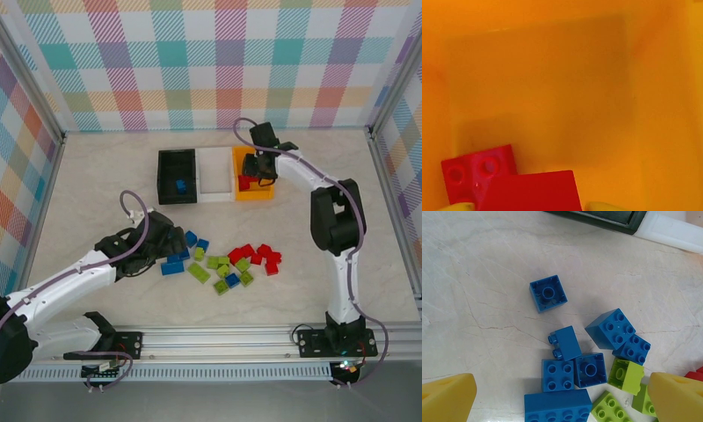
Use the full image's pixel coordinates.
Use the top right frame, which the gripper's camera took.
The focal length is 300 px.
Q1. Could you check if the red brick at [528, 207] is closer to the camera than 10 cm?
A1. Yes

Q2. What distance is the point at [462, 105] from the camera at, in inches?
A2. Around 6.2 in.

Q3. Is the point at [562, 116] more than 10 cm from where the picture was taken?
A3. Yes

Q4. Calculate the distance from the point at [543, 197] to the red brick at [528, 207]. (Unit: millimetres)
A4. 7 mm or so.

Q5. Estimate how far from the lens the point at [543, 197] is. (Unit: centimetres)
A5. It's about 9.1 cm away.

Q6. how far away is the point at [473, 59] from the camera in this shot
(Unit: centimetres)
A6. The depth is 15.9 cm.

